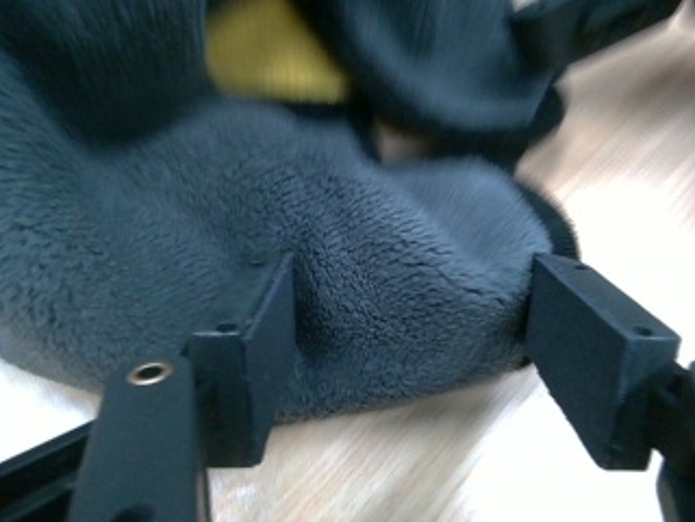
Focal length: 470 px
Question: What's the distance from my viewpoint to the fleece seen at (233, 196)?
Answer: About 4.2 inches

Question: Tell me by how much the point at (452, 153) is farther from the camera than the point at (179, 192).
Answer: About 1.5 inches

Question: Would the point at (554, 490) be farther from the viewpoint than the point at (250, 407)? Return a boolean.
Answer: True

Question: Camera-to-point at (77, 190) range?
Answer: About 3.7 inches

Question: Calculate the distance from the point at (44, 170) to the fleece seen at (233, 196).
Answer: About 1.4 inches

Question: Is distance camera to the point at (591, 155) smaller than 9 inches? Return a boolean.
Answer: True

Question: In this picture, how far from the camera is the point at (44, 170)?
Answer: About 3.5 inches

